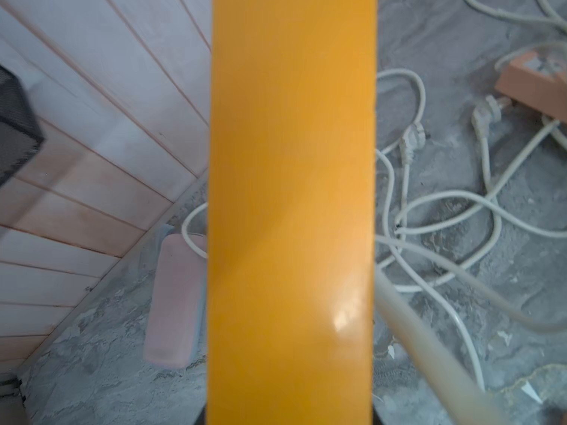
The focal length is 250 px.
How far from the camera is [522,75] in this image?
0.967ft

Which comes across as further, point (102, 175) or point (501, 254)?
point (102, 175)

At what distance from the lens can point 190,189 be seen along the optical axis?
0.453 meters

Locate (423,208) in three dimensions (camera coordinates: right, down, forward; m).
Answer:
(0.181, -0.004, 0.324)

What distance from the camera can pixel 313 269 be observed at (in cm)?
5.5

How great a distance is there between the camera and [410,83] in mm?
384

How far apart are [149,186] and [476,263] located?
459 millimetres

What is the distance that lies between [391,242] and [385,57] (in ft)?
0.951

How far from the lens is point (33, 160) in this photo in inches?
11.16

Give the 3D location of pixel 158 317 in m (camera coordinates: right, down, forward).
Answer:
(-0.166, 0.132, 0.336)

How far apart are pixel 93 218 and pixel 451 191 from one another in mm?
489

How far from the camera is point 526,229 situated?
286mm

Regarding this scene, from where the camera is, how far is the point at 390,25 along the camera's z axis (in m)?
0.430

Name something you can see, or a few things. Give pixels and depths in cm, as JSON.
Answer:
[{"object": "pink case", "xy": [175, 298], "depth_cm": 34.0}]

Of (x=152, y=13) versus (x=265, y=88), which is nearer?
(x=265, y=88)

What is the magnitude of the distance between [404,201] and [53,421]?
0.595 meters

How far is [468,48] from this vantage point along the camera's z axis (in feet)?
1.232

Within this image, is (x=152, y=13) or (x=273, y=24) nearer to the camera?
(x=273, y=24)
